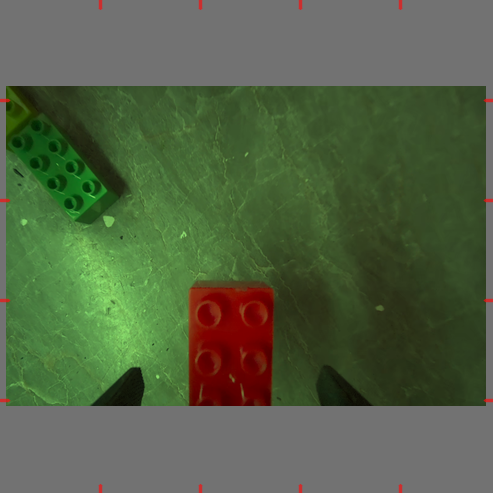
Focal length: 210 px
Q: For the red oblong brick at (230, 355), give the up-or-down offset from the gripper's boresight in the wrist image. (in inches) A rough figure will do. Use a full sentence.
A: In the gripper frame, the vertical correction needed to align with the red oblong brick at (230, 355) is 1 inch up.
